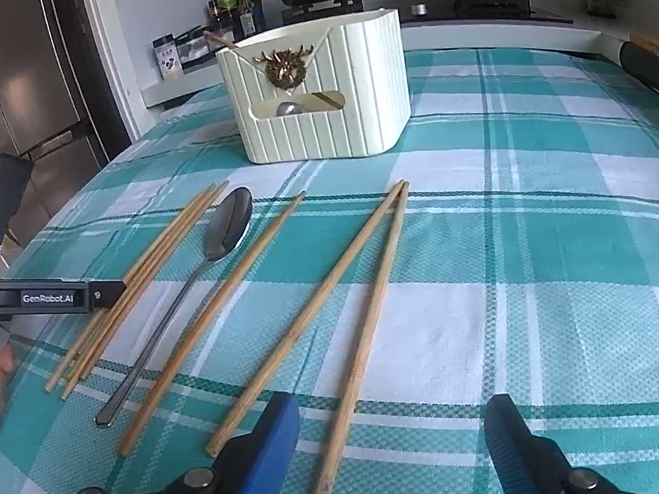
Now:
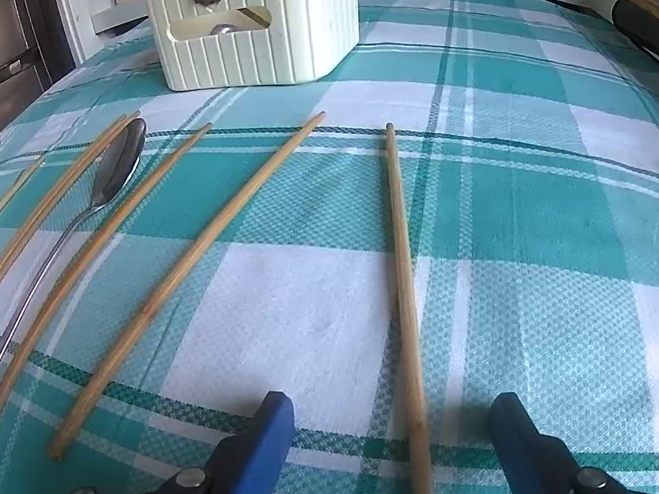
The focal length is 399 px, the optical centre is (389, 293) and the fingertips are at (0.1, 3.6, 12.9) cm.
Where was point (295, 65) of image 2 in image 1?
[367, 140]
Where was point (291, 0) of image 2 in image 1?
[361, 85]
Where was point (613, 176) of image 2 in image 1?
[632, 209]
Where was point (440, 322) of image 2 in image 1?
[519, 326]
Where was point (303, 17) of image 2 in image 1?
[371, 100]
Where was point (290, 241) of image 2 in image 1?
[399, 280]
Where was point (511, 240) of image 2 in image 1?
[560, 266]
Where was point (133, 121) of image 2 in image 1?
[236, 190]
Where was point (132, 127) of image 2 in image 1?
[237, 195]
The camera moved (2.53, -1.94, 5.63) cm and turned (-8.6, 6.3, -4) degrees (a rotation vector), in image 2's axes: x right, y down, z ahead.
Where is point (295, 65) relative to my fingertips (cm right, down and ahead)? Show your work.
Same point in image 1: (367, 140)
Lens distortion: too large to triangulate
Depth ≈ 25.3 cm
Right of the camera ≈ -7.0 cm
Down from the camera ≈ -16.8 cm
From the fingertips = (right, down, depth) - fingertips = (-7.0, -16.8, 25.3) - (0.1, 3.6, 12.9) = (-7.1, -20.4, 12.4) cm
If I closed now, would that point be between the fingertips? no
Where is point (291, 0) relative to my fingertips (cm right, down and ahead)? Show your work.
Same point in image 1: (361, 85)
Lens distortion: too large to triangulate
Depth ≈ 21.1 cm
Right of the camera ≈ -6.7 cm
Down from the camera ≈ -20.0 cm
From the fingertips = (right, down, depth) - fingertips = (-6.7, -20.0, 21.1) - (0.1, 3.6, 12.9) = (-6.8, -23.6, 8.2) cm
If I closed now, would that point be between the fingertips? no
